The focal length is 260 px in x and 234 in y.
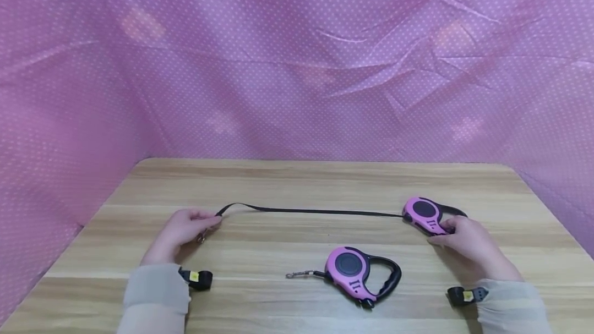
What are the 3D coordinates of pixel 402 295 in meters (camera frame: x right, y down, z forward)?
(0.177, 0.238, 0.435)

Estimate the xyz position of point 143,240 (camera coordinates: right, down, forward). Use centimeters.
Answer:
(-30.6, 16.3, 55.8)

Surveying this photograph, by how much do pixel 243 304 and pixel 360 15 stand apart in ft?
1.924

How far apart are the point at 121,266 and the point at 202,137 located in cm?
35.1

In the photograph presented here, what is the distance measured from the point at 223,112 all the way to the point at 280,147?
0.166 meters

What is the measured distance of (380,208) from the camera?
570mm

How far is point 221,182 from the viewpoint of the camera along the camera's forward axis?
2.192 ft

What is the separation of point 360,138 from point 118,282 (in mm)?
583

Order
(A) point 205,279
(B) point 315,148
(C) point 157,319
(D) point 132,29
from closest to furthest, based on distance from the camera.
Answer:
(C) point 157,319 < (A) point 205,279 < (D) point 132,29 < (B) point 315,148

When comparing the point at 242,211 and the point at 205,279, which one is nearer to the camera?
the point at 205,279

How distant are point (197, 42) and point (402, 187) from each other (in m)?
0.562

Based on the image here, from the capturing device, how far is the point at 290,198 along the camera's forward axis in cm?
60.4

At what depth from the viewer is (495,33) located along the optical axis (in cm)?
47.5

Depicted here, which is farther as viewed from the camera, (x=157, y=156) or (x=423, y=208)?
(x=157, y=156)

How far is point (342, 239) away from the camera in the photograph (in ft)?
1.709

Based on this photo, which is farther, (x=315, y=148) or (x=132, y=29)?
(x=315, y=148)

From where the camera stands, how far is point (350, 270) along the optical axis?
1.455 feet

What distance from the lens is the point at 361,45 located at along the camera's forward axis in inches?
19.78

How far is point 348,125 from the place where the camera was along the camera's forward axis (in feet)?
2.111

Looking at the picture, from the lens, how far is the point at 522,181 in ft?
2.091

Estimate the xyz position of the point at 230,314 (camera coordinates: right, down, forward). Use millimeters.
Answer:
(-105, 258, 431)

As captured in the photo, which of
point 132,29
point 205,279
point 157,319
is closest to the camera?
point 157,319

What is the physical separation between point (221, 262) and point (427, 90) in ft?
1.904
